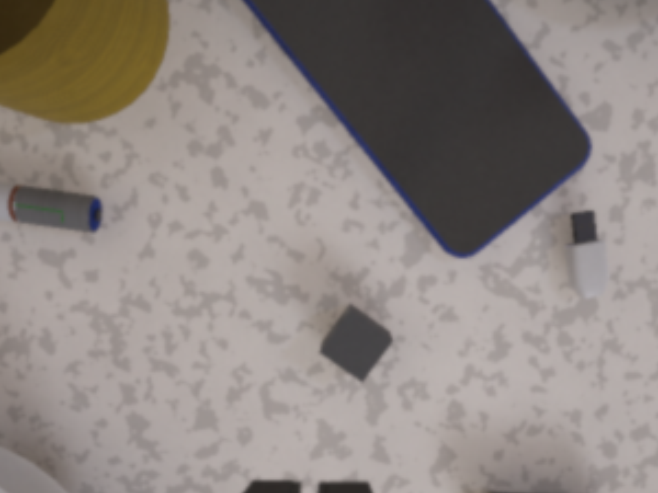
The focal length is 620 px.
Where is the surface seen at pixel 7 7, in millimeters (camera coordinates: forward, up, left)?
(247, 86, 117)

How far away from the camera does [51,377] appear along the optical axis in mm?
258

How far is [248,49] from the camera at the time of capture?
9.83 inches

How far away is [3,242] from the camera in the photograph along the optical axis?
256mm

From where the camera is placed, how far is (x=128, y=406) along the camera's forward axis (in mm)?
257

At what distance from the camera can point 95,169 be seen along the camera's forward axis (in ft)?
0.831

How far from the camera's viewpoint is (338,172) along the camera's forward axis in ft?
0.822

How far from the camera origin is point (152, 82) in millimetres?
251

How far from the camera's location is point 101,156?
0.253 meters

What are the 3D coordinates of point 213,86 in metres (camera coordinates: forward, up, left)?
(0.251, 0.060, 0.044)
